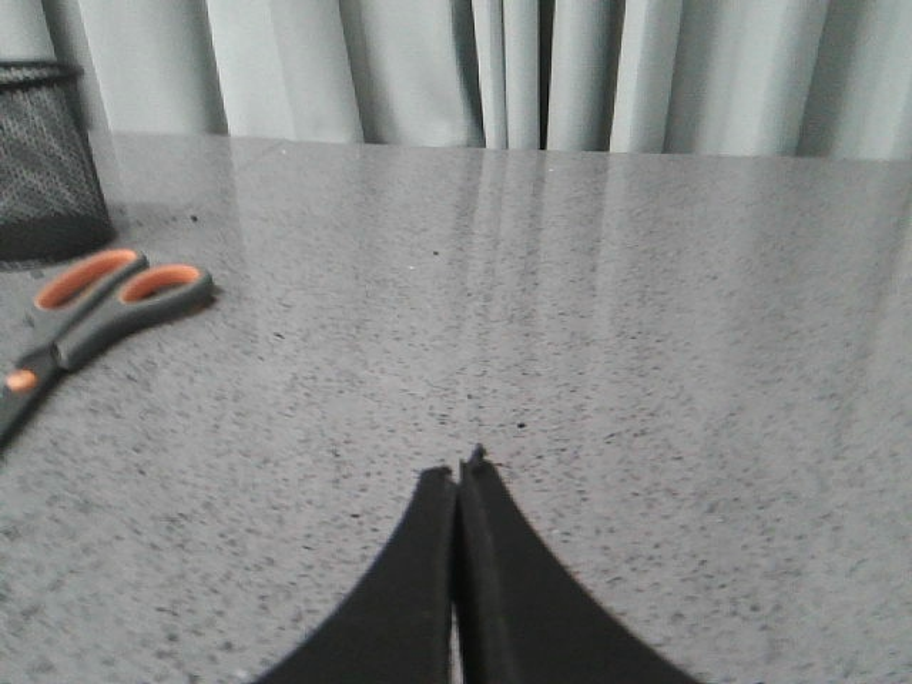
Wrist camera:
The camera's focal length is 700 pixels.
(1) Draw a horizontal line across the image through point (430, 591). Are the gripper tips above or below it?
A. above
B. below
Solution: A. above
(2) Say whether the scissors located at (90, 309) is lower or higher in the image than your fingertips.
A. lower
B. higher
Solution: B. higher
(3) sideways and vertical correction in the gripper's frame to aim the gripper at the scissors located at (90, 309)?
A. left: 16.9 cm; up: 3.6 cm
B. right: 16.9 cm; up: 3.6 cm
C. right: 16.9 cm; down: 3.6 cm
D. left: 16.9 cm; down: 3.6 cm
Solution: D. left: 16.9 cm; down: 3.6 cm
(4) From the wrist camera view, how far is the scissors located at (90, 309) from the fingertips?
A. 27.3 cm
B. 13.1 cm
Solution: A. 27.3 cm
